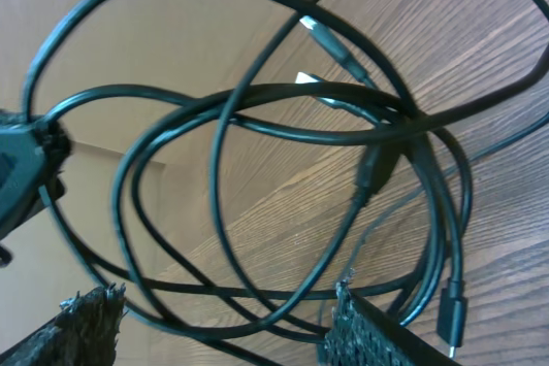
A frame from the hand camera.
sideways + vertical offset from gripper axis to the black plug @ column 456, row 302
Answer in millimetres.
90 right; 28 down
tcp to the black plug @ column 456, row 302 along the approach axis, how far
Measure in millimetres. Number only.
30
